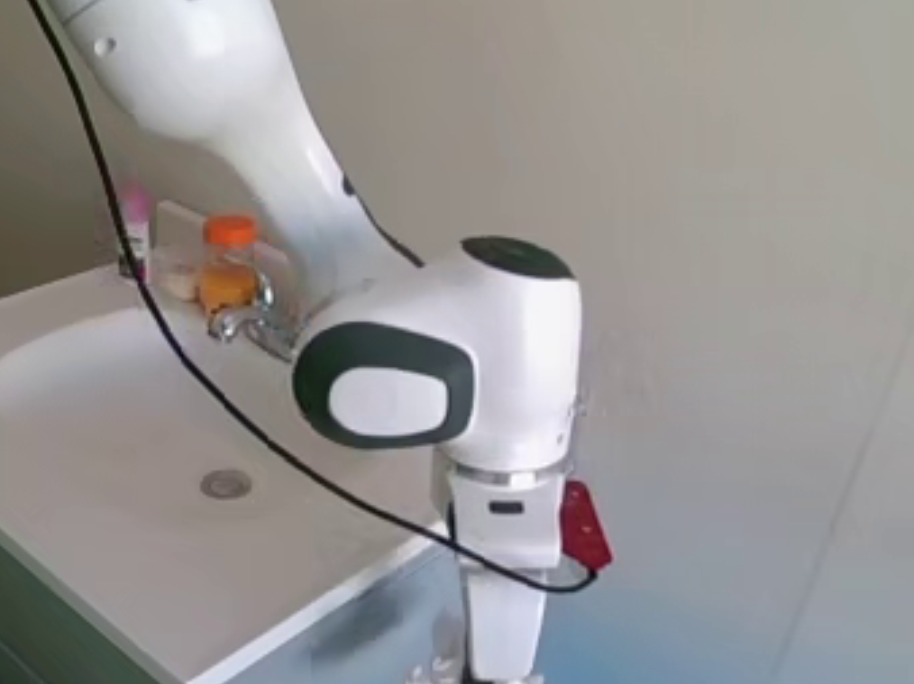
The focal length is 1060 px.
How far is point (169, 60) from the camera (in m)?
0.54
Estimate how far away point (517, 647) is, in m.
0.65
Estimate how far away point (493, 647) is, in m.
0.65
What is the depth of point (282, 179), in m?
0.68
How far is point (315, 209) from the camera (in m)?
0.69
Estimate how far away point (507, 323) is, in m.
0.61
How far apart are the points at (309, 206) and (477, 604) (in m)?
0.28
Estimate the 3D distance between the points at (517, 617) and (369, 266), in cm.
24.6
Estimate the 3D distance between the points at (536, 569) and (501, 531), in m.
0.03
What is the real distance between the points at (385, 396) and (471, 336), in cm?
6.1
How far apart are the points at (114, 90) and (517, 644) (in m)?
0.40
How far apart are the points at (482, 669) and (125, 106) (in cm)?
39.0
